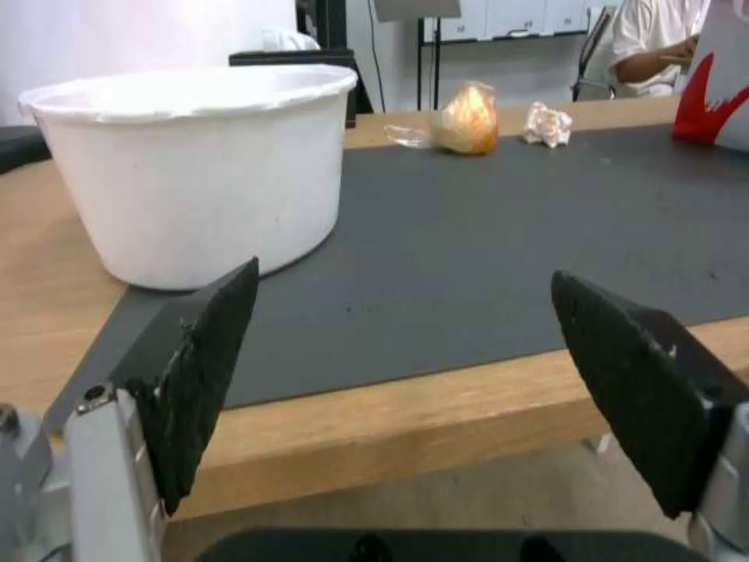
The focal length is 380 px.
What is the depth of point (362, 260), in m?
0.279
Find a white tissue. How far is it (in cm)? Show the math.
Position in the image: (547, 126)
Edge pixels: (525, 120), (570, 132)
Span in pixels = √((570 - 525)² + (132 - 120)²) = 47 px
True span ≈ 6.4 cm
Depth = focal length · true span / span in pixels = 380 · 6.4 / 47 = 51.7 cm
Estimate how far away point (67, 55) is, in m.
0.661
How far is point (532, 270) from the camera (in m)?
0.261
